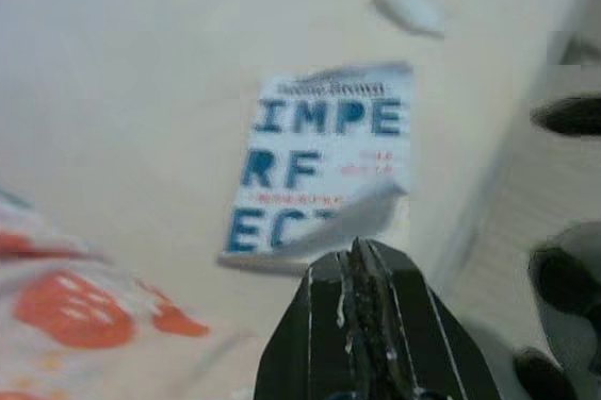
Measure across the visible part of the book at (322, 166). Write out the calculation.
Actual size ≈ 13.4 cm
Edges: (244, 164), (409, 169)
Size in pixels = √((409 - 244)² + (169 - 164)²) = 165 px
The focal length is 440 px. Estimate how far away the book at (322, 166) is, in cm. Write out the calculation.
Depth = focal length · actual size / size in pixels = 440 · 13.4 / 165 = 35.7 cm
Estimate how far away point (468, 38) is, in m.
0.453
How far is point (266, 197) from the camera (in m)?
0.343
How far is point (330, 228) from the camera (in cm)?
31.6
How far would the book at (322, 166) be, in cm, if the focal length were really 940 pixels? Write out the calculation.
Depth = focal length · actual size / size in pixels = 940 · 13.4 / 165 = 76.3 cm
